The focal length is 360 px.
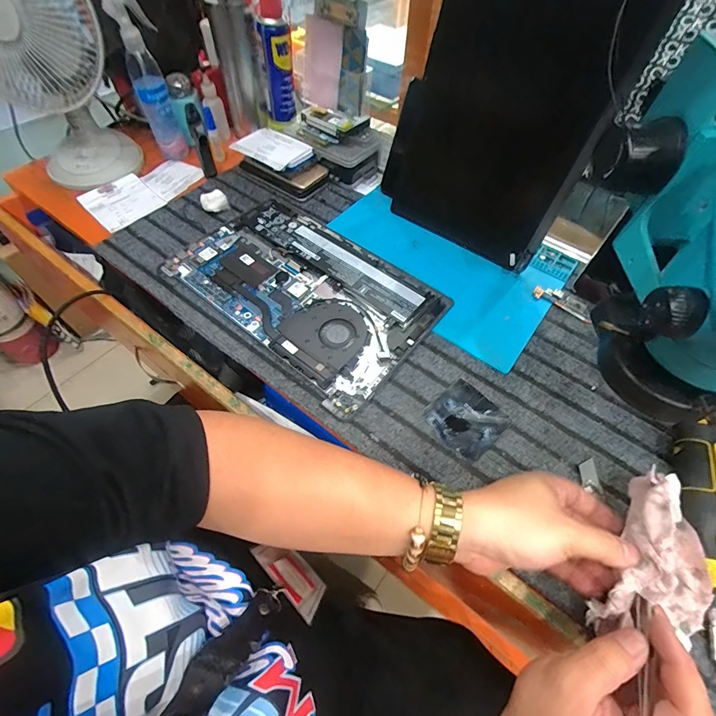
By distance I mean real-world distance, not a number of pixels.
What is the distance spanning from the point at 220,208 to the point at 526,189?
1.631ft

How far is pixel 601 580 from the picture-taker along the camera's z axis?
301 mm

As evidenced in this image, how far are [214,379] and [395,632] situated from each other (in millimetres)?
432

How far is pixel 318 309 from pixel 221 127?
50.1cm

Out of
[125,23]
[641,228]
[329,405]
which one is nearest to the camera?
[641,228]

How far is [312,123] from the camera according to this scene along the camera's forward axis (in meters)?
0.617

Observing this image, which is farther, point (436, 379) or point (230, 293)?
point (230, 293)

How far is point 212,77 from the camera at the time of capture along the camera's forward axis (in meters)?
0.651

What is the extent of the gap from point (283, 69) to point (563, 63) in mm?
429

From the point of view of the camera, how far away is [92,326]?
1.314m

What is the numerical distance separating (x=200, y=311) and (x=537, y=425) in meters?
0.447

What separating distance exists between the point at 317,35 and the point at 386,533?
72.7 centimetres

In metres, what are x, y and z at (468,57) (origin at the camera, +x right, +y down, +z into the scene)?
(0.142, -0.387, 0.468)

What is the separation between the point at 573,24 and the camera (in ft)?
1.474

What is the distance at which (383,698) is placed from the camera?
406 millimetres

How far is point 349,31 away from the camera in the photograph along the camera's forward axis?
524 millimetres

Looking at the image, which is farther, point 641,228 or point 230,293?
point 230,293

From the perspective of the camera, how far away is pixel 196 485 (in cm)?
27.5

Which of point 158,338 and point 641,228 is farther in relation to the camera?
point 158,338

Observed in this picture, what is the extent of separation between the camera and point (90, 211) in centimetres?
59.6

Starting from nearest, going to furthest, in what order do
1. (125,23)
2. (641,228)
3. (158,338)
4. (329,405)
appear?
(641,228), (329,405), (158,338), (125,23)

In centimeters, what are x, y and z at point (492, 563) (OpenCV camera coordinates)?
(10.5, 16.0, 28.3)

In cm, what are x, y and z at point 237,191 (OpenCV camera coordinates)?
(-21.0, -29.1, 63.4)
